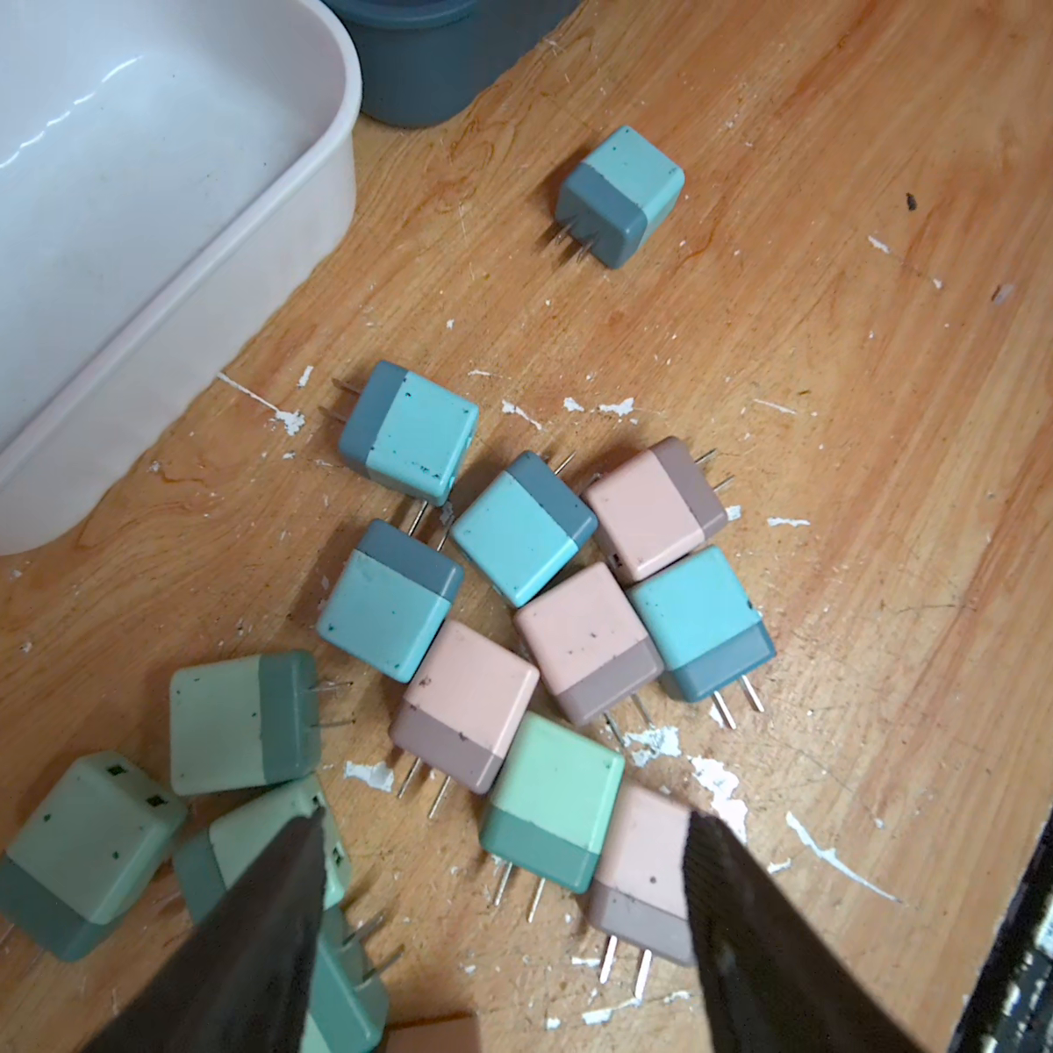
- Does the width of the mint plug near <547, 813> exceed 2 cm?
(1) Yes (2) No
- 1
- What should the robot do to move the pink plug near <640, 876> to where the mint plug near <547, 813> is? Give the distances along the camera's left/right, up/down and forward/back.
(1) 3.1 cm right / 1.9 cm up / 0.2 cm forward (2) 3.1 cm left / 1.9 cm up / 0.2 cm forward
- 2
